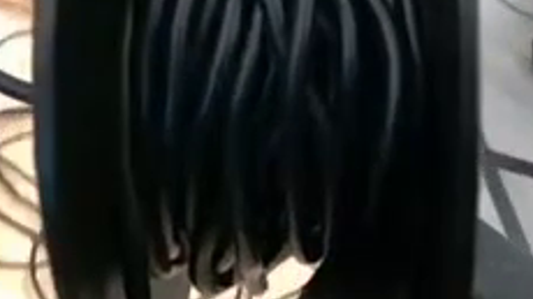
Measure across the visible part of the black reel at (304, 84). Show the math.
Actual size ≈ 4.3 cm
Endpoints: (35, 86), (476, 83)
Size in the image = √((476 − 35)² + (86 − 83)²) = 441 px
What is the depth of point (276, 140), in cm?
8.5
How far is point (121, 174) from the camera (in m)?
0.086
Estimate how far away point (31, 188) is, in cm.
37.6
